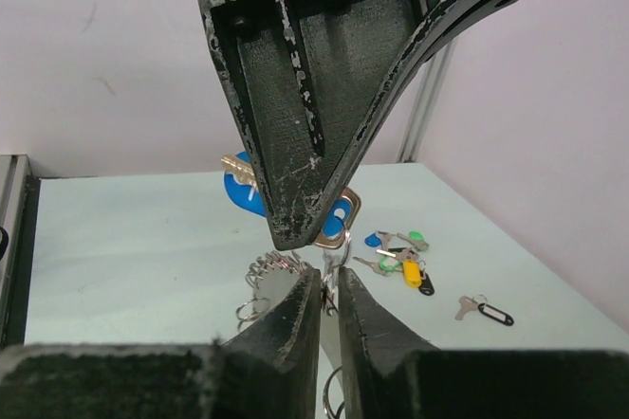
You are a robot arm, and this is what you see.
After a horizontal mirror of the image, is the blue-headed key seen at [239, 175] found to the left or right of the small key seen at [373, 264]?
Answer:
right
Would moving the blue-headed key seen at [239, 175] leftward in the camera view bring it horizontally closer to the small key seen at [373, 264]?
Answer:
no
